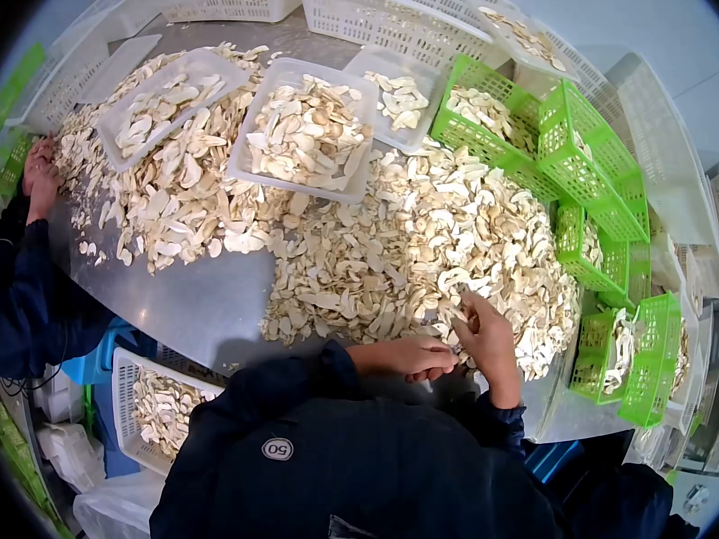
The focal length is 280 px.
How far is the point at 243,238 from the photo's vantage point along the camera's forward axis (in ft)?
1.313

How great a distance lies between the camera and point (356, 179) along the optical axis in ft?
1.352

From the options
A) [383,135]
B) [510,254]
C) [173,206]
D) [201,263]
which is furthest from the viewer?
[383,135]

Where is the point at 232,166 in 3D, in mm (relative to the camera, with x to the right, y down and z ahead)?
(-180, -143, 342)

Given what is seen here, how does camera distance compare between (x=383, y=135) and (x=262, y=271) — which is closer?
(x=262, y=271)

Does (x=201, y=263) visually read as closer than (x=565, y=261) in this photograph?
Yes

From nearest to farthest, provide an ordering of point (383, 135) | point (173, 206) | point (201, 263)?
1. point (173, 206)
2. point (201, 263)
3. point (383, 135)

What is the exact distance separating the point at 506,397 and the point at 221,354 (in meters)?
0.430

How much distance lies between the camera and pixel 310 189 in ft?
1.261

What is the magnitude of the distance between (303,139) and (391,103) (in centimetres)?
23.5

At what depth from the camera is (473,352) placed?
369 millimetres

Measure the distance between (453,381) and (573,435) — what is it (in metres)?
0.464

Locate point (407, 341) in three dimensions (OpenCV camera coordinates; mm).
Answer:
(62, 94, 349)

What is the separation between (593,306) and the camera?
20.38 inches

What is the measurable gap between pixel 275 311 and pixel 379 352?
16.8cm

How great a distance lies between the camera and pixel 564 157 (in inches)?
13.00

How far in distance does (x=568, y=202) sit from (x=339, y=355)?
57.3cm

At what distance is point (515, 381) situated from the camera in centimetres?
33.5

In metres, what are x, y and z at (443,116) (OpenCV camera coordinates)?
(0.145, -0.271, 0.419)

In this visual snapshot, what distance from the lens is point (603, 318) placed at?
42.7 centimetres

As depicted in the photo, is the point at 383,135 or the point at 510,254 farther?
the point at 383,135

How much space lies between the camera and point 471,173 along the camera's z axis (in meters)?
0.454

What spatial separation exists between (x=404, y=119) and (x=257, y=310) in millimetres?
431
